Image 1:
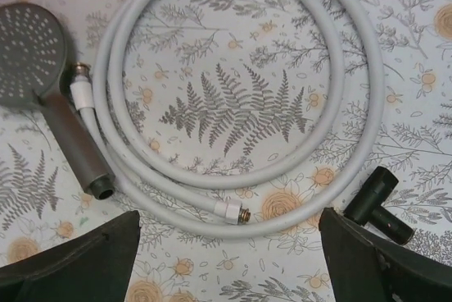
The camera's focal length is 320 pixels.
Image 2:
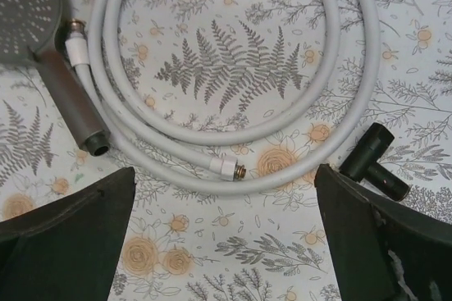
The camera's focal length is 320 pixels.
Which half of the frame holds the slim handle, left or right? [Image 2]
Left.
